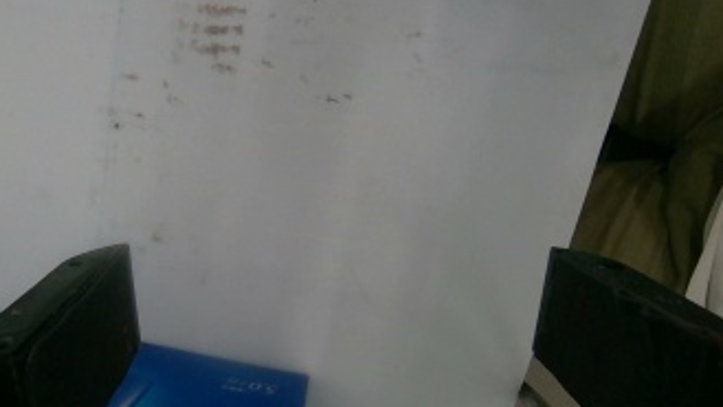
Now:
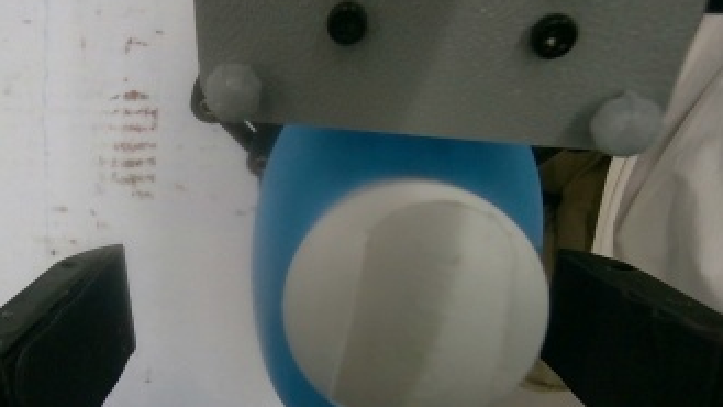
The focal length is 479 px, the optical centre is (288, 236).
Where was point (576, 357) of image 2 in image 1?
on the gripper
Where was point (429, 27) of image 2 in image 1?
moved
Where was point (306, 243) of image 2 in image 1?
moved
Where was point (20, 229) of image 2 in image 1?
[84, 96]
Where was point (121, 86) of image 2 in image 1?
out of view
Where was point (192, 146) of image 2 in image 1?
[286, 15]
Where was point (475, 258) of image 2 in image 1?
out of view
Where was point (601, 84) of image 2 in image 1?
moved
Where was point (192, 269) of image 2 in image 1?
[268, 160]
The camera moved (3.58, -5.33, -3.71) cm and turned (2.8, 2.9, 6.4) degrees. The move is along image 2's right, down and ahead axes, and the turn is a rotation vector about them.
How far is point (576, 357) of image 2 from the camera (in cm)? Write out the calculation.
Same point in image 1: it moves with the camera, so can't triangulate
Depth ≈ 9.0 cm
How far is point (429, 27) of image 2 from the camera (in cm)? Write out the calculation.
Same point in image 1: it moved, so can't triangulate
Depth ≈ 6.5 cm
